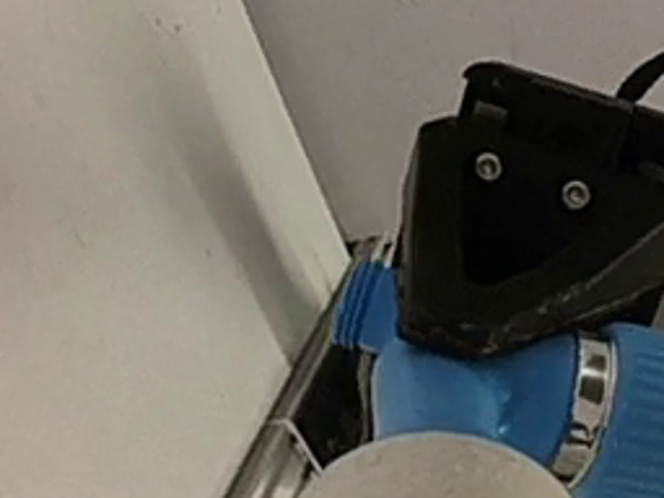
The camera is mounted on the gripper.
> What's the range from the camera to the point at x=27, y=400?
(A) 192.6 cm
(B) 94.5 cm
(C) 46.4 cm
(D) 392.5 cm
C
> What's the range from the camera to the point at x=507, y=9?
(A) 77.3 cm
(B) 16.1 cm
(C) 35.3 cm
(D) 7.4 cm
A
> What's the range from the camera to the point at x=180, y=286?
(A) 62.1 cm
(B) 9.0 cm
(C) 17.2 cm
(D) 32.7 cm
A
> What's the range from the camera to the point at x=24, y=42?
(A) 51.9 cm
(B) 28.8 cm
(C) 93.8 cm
A
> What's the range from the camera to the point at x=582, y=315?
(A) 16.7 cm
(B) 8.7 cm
A
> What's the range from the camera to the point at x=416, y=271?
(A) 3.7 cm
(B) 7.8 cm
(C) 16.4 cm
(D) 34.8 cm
C
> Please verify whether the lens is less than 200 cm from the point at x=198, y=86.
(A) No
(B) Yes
B
